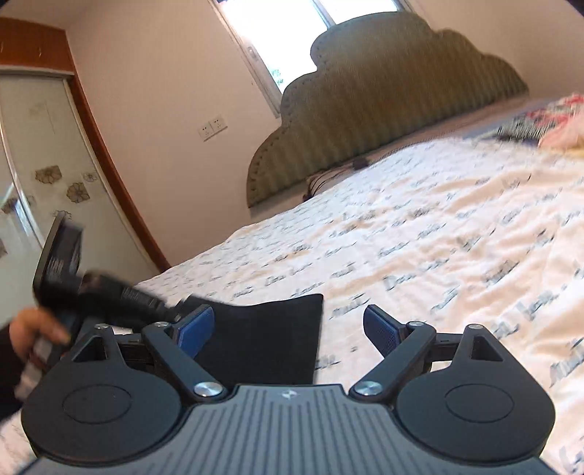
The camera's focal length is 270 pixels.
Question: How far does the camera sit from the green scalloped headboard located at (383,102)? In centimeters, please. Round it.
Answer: Its depth is about 132 cm.

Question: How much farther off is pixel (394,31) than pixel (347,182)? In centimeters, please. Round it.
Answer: 38 cm, approximately.

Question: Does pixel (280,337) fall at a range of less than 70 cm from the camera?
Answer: Yes

